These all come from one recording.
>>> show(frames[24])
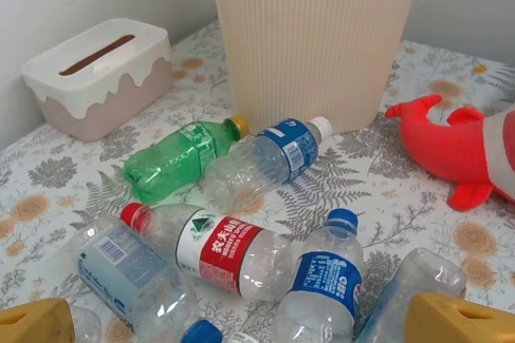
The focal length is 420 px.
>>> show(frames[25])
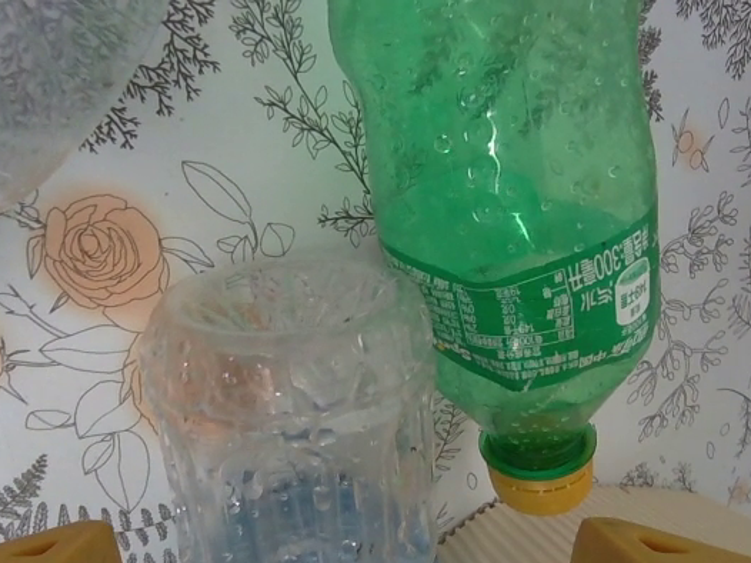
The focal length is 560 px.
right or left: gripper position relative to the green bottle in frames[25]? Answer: left
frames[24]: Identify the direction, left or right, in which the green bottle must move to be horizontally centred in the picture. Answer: right
